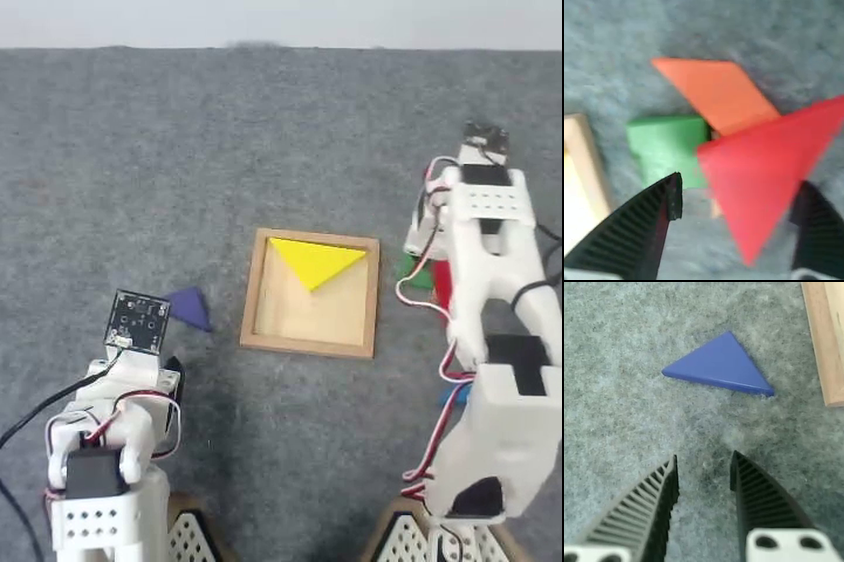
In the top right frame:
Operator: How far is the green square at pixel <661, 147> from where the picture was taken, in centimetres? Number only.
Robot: 13.5
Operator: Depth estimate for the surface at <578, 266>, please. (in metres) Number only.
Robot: 0.077
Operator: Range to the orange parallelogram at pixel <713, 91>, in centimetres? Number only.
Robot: 12.3
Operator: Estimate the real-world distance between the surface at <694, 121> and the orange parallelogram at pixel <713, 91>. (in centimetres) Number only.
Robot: 1.6
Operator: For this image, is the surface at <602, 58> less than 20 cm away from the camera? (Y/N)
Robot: Y
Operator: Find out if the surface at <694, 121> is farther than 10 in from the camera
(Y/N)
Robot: N
